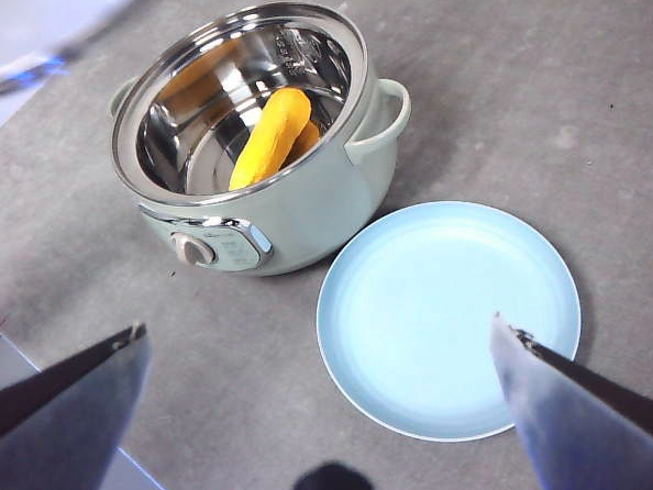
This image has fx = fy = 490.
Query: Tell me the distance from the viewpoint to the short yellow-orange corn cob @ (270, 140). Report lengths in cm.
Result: 46.1
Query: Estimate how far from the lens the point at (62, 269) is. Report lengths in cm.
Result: 56.8
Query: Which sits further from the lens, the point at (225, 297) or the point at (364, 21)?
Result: point at (364, 21)
